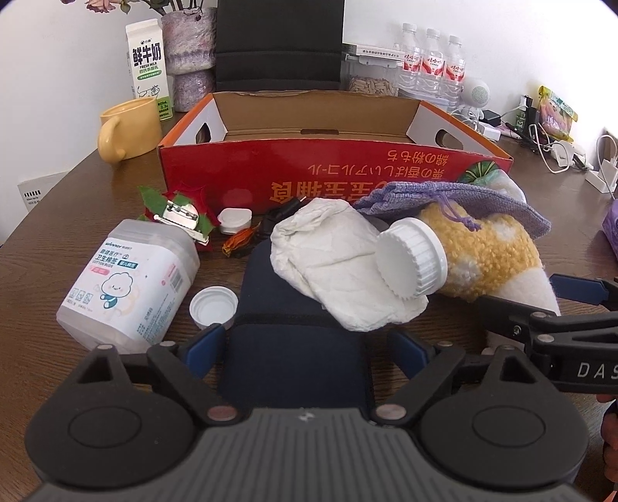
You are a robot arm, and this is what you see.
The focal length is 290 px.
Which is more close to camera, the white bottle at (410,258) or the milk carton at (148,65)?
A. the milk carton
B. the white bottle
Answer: B. the white bottle
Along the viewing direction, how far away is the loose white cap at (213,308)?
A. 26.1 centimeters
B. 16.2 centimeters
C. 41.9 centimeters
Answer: B. 16.2 centimeters
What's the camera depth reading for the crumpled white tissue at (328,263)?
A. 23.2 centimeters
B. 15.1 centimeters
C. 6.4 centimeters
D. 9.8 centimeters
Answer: B. 15.1 centimeters
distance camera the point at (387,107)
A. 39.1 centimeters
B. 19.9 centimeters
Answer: A. 39.1 centimeters
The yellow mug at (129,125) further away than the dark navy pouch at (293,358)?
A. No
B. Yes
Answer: B. Yes
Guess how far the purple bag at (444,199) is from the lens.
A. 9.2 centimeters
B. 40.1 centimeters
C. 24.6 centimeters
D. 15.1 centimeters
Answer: D. 15.1 centimeters
